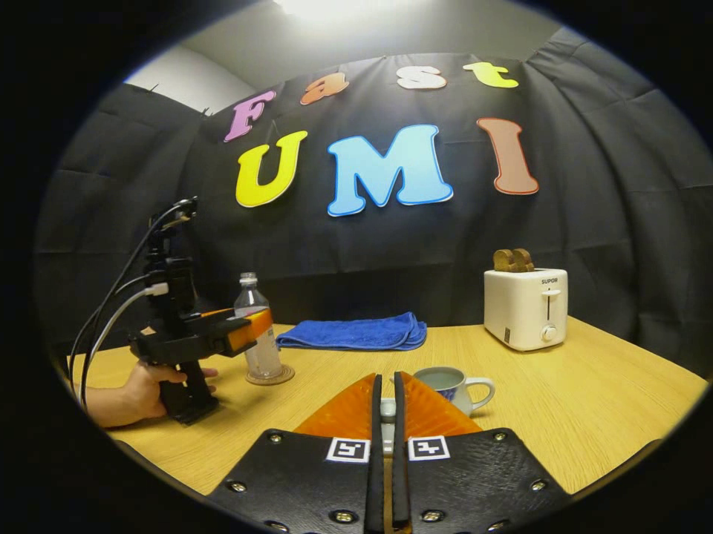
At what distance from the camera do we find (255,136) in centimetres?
80.6

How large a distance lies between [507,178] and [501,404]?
2.118 ft

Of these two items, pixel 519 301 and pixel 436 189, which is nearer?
pixel 519 301

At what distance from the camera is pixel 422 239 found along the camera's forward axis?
0.604 meters

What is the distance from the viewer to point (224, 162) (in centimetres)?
83.1

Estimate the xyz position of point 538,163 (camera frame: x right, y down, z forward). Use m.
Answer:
(0.541, -0.373, 0.502)

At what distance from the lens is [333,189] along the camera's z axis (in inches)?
26.60

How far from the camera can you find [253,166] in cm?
76.8

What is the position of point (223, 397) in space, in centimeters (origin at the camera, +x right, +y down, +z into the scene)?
(-21.5, 22.3, 27.2)

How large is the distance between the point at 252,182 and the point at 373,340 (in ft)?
2.384

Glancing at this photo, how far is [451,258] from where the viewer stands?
584mm

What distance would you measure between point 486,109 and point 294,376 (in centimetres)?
101.1

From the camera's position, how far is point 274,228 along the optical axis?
2.395 feet

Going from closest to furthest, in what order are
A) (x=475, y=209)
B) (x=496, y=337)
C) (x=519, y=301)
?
1. (x=519, y=301)
2. (x=496, y=337)
3. (x=475, y=209)

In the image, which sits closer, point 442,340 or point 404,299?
point 442,340

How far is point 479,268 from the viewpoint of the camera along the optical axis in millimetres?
563

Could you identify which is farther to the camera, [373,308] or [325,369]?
[373,308]

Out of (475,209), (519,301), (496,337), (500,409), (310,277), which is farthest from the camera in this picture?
(310,277)

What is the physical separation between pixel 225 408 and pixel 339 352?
0.933 ft

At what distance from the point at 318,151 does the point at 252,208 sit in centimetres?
31.6

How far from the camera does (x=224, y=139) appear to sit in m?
0.860

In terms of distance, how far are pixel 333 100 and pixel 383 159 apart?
45.0 centimetres

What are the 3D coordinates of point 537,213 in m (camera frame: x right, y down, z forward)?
(0.504, -0.178, 0.513)
